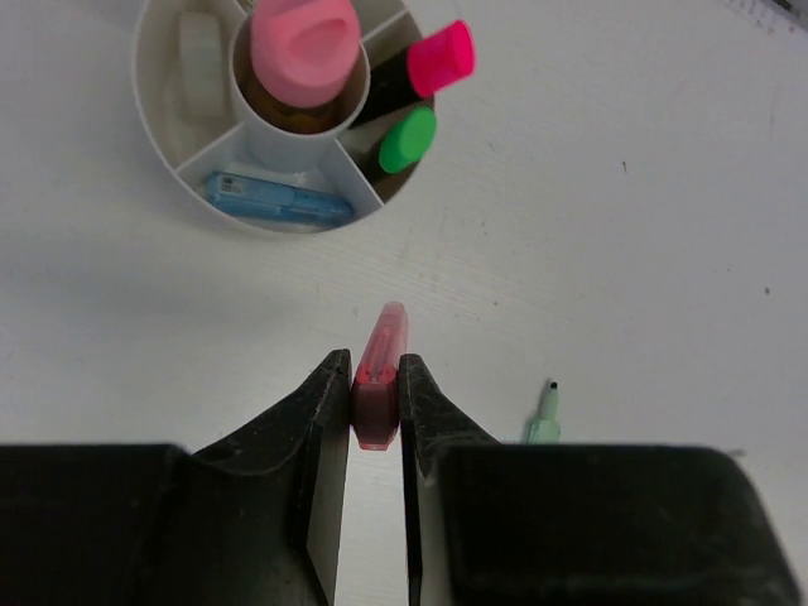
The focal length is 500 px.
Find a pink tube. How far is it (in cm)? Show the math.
Pixel: (303, 38)
Opposite edges: (250, 54), (357, 54)
Apparent span = 357 - 250 = 107 px
Actual span: about 4.2 cm
Distance from the camera = focal length * actual span / apparent span = 500 * 4.2 / 107 = 19.6 cm
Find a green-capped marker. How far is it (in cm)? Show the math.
Pixel: (407, 139)
Opposite edges: (395, 125), (422, 157)
Apparent span = sqrt((422 - 395)^2 + (157 - 125)^2) = 42 px
Actual span: about 1.9 cm
Distance from the camera = focal length * actual span / apparent span = 500 * 1.9 / 42 = 22.6 cm
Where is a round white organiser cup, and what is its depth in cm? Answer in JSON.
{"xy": [280, 148], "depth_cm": 24.4}
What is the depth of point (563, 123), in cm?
39.4
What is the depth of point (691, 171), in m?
0.435
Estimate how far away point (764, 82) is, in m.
0.451
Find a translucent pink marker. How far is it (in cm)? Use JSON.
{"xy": [381, 356], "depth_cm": 14.9}
